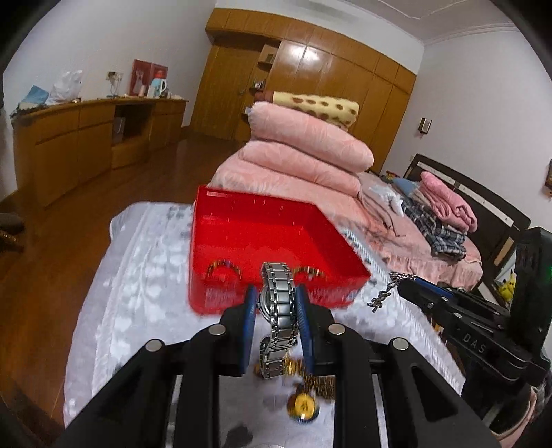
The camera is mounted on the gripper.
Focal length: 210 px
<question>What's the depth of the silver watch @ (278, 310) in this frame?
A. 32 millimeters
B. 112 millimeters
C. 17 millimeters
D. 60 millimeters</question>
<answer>B</answer>
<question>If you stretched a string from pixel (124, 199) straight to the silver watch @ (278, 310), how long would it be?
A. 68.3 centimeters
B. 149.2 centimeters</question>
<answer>B</answer>
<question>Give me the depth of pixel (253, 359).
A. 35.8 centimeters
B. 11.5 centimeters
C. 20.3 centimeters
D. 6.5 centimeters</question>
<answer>C</answer>
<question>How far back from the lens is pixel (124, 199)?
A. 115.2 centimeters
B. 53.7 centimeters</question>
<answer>A</answer>
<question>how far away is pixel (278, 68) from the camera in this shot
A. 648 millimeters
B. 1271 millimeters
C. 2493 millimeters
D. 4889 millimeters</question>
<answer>C</answer>
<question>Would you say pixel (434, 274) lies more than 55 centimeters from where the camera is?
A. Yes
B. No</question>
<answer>A</answer>
